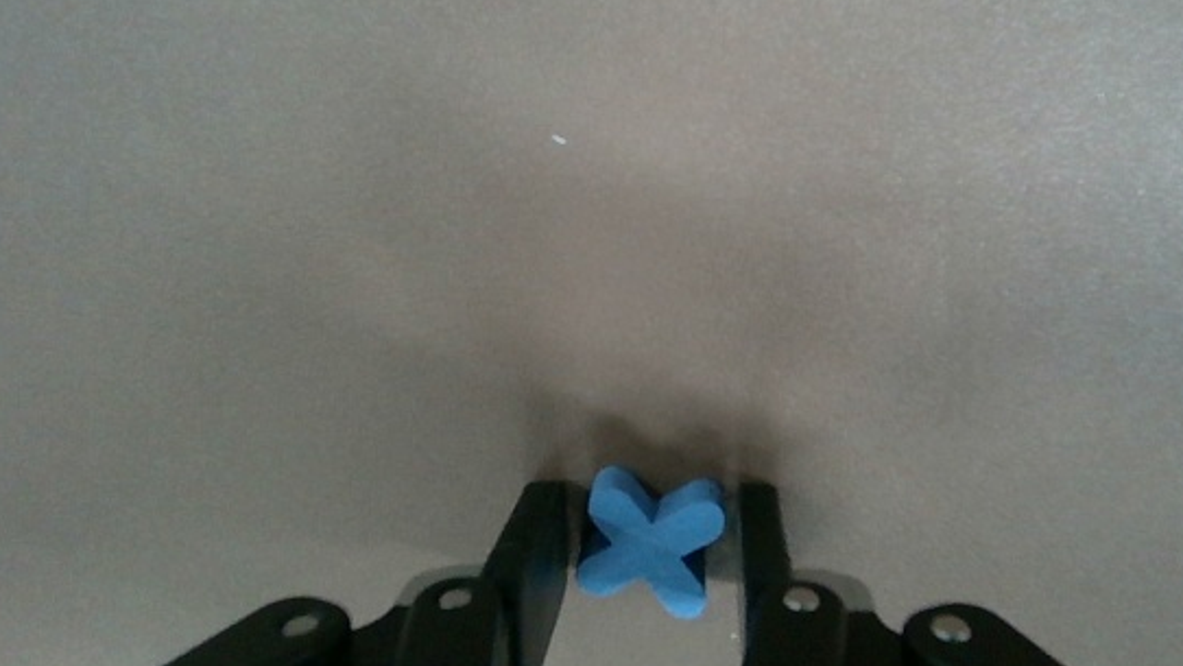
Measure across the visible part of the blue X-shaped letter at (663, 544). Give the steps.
True size ≈ 2.1 cm
Endpoints: (593, 534), (705, 550)
Apparent size = sqrt((705 - 593)^2 + (550 - 534)^2) = 113 px
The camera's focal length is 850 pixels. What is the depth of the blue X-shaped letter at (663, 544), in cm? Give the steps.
Depth = focal length * true size / apparent size = 850 * 2.1 / 113 = 15.8 cm
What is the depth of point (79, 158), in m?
0.144
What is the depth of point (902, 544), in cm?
15.6
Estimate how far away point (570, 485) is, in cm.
15.5
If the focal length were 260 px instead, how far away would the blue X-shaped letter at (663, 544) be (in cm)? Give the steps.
Depth = focal length * true size / apparent size = 260 * 2.1 / 113 = 4.8 cm
